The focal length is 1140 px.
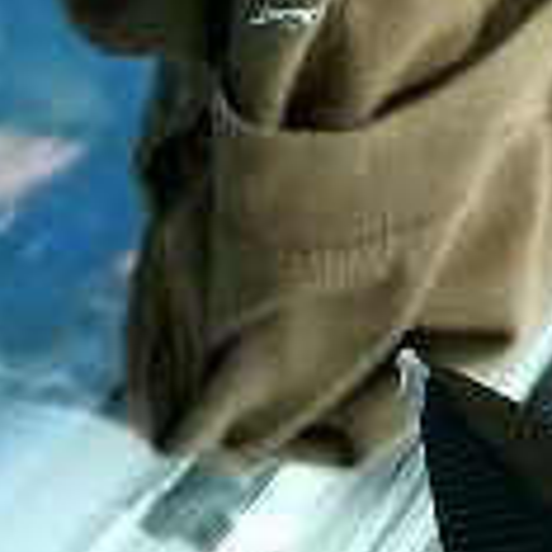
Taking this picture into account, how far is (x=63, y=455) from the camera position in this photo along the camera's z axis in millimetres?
281

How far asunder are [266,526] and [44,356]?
5.76 inches

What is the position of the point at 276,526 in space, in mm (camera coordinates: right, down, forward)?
(0, 85, 390)

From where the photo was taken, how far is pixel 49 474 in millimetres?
279

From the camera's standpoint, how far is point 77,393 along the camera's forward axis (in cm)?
27.7

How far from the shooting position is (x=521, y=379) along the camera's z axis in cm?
52.9

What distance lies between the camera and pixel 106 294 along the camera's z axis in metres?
0.27

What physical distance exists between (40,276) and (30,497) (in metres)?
0.06

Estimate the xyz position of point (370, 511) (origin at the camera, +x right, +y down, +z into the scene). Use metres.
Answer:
(0.037, 0.093, 0.459)

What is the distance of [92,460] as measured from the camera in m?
0.29

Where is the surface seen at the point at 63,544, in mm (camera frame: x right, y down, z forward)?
(-55, 70, 294)

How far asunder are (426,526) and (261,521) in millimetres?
143

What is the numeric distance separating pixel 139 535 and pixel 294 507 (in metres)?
0.08

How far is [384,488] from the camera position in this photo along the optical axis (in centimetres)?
46.4

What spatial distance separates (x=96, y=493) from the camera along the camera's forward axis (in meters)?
0.30

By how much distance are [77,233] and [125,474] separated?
81 mm

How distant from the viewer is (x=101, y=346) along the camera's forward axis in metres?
0.28
